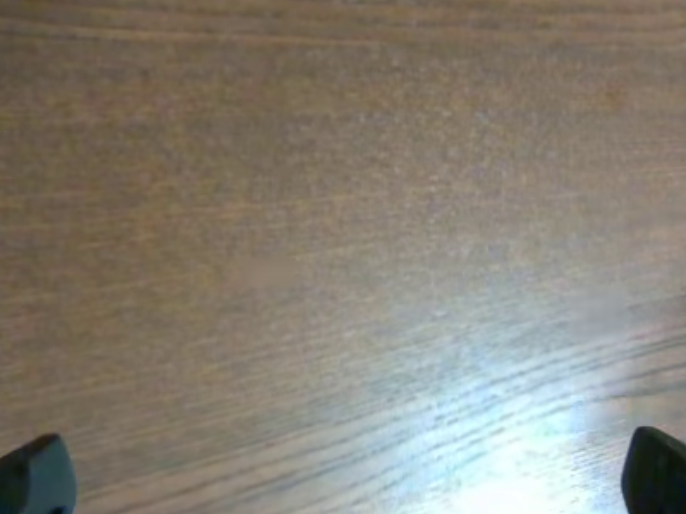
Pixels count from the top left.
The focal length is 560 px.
- farther from lens, pixel column 269, row 138 or pixel column 482, row 330: Pixel column 482, row 330.
- farther from lens, pixel column 16, row 85 or pixel column 542, row 59: Pixel column 542, row 59.
- farther from lens, pixel column 88, row 449 or pixel column 497, row 353: Pixel column 497, row 353.
- camera depth of pixel column 676, row 183: 26.2 centimeters.
- pixel column 269, row 138 distance from pixel column 88, row 449: 11.7 centimeters.
- distance between pixel column 482, row 330 and pixel column 542, row 59: 11.4 centimeters.
